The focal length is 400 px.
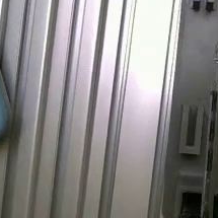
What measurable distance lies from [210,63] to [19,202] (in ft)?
0.62

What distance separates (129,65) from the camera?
31.8 cm

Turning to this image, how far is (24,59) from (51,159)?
0.274 ft

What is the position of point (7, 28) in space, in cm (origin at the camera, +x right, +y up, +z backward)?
(-7.9, 6.4, -33.2)

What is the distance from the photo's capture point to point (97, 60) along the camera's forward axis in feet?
1.06

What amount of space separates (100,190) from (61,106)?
7.3 centimetres

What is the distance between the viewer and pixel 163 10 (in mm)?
313

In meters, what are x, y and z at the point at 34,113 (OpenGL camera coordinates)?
(-0.058, -0.004, -0.330)

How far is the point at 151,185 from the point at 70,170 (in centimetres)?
6.6

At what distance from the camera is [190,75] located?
303mm

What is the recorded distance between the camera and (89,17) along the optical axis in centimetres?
32.2

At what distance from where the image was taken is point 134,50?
1.040 feet

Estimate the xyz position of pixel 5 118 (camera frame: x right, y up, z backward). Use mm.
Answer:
(-73, -7, -302)

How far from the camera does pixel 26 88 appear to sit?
1.085 ft

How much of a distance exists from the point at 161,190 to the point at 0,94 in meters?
0.14

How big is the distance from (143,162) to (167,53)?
0.292 ft

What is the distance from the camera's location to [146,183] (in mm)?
317

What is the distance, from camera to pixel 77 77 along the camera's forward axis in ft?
1.06
